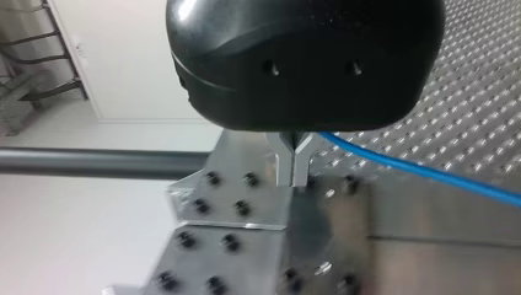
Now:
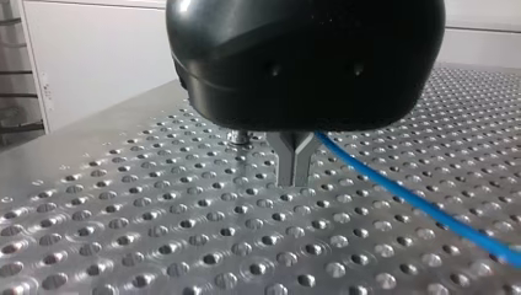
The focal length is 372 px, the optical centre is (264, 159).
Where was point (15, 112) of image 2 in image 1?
[45, 76]
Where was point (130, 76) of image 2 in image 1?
[157, 21]
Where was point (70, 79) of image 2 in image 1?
[99, 34]
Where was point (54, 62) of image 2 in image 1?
[80, 20]
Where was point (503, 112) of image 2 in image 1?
out of view
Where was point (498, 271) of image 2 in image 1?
out of view
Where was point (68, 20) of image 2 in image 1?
out of view
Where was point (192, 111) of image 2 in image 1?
hidden
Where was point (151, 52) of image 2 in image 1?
out of view
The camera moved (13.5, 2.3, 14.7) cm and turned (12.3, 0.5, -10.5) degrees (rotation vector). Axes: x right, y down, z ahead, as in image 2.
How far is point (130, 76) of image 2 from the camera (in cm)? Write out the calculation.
Match in image 1: (157, 21)
Lens distortion: small
With the camera's turn undone = (157, 21) rotated by (-12.3, -0.5, 10.5) degrees = (178, 90)
Shift in x = 178 - 130 = 48 px
Pixels from centre = 178 - 264 = -86 px
Depth = (focal length · move right - pixels from centre · move ahead) / shift = (372 · 13.5 - (-86) · 14.7) / 48 = (5022 - (-1264.2)) / 48 = 6286.2 / 48 = 131.0 cm
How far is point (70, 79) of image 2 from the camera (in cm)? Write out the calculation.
Match in image 1: (99, 34)
Lens distortion: small
With the camera's turn undone = (99, 34) rotated by (-12.3, -0.5, 10.5) degrees = (121, 91)
Shift in x = 121 - 70 = 51 px
Pixels from centre = 121 - 264 = -143 px
Depth = (focal length · move right - pixels from centre · move ahead) / shift = (372 · 13.5 - (-143) · 14.7) / 51 = (5022 - (-2102.1)) / 51 = 7124.1 / 51 = 139.7 cm
